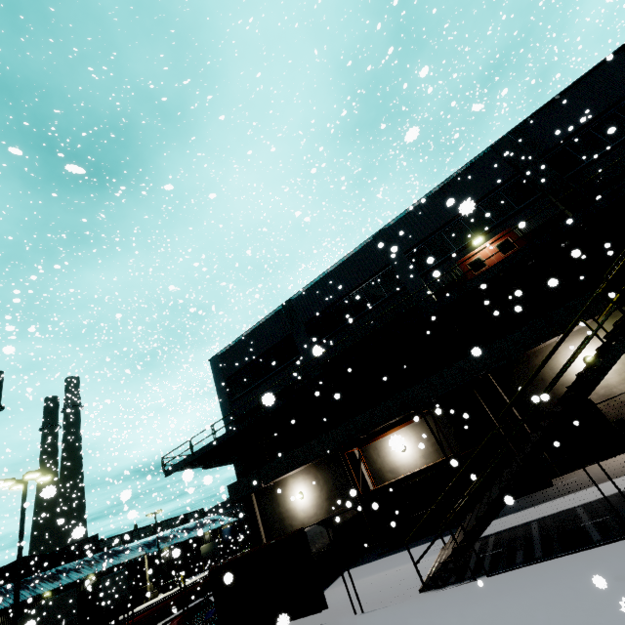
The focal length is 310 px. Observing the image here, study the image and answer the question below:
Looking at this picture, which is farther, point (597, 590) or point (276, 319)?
point (276, 319)

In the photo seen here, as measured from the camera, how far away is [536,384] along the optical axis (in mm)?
13891

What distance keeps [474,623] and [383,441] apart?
1164 centimetres

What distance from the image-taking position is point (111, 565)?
41531mm

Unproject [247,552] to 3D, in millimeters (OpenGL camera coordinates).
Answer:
(-2065, -7624, -9938)

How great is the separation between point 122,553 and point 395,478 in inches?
2006

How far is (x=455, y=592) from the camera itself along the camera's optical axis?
21.9 feet

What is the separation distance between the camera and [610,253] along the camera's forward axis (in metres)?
10.4

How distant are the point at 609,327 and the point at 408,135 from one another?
15003 mm

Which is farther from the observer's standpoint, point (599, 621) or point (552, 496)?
point (552, 496)

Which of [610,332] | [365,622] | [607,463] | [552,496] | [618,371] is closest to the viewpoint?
[365,622]

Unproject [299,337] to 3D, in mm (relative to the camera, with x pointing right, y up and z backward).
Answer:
(-895, -1690, -21203)

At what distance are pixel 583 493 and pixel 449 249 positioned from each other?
12.1m

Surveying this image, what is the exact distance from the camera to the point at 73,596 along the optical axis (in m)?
30.4

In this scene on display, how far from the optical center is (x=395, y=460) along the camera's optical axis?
1623cm

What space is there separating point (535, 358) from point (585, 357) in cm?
172

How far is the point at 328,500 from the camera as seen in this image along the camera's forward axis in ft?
57.6

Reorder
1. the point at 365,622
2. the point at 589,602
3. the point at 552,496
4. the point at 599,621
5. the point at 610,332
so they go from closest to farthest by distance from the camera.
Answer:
the point at 599,621 → the point at 589,602 → the point at 365,622 → the point at 610,332 → the point at 552,496

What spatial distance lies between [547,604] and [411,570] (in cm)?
577

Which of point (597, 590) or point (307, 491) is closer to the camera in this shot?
point (597, 590)

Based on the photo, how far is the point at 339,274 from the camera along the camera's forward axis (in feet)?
68.8

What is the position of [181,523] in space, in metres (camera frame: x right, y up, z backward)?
(-27.71, -44.61, -65.94)

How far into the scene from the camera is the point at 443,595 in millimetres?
6773
